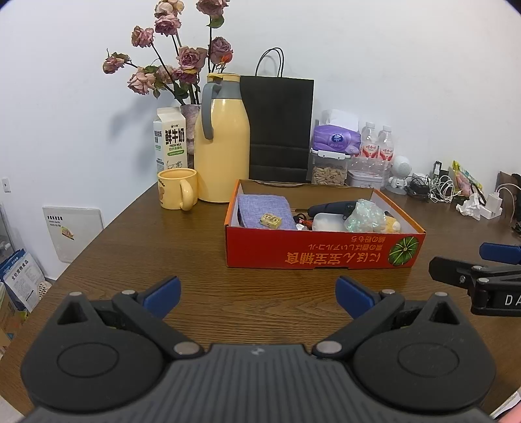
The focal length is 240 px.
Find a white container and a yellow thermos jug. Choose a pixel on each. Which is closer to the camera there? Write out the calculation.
White container: pixel (357, 178), depth ≈ 68.8 cm
Yellow thermos jug: pixel (221, 135), depth ≈ 52.2 cm
Compare the depths: 52.2 < 68.8
Closer: yellow thermos jug
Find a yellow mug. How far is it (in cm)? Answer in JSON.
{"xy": [176, 184], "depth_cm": 51.6}
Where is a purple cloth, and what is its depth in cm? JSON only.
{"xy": [254, 207], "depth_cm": 44.3}
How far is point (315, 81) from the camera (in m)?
0.684
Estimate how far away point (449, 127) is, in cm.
71.0
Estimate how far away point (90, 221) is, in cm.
90.8
